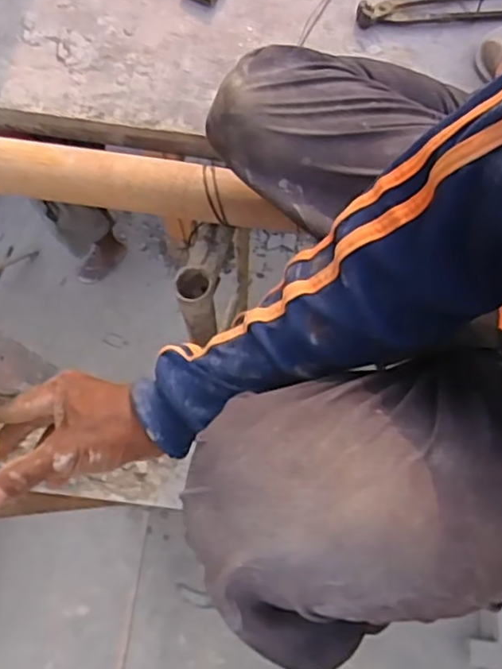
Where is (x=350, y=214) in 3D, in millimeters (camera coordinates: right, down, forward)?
(65, -79, 391)

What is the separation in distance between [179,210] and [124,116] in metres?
0.136

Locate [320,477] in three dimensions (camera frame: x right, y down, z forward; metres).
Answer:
(0.037, 0.073, 0.340)

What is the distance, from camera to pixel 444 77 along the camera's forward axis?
0.747 meters

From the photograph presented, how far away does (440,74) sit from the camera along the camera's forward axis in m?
0.750

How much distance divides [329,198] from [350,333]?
0.165m

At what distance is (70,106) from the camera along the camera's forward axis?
2.338 ft

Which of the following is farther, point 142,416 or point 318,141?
point 318,141

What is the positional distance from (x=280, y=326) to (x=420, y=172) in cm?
13.7

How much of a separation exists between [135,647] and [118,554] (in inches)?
12.95

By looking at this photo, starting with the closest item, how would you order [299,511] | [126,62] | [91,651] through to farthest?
[299,511] → [126,62] → [91,651]

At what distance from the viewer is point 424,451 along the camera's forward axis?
0.370 meters

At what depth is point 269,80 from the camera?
20.34 inches

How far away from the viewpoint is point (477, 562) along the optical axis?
38.2cm

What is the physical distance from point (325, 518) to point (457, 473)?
95 millimetres

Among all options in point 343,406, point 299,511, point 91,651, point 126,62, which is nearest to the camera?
point 299,511

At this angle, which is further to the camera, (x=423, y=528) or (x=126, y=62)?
(x=126, y=62)

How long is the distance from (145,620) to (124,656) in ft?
0.429

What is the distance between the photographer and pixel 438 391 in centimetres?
42.0

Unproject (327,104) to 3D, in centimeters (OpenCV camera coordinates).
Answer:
(6.6, -19.9, 50.4)

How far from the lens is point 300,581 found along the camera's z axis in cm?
34.8

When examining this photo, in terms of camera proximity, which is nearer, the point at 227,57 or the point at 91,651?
the point at 227,57

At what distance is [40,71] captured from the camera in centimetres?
72.3
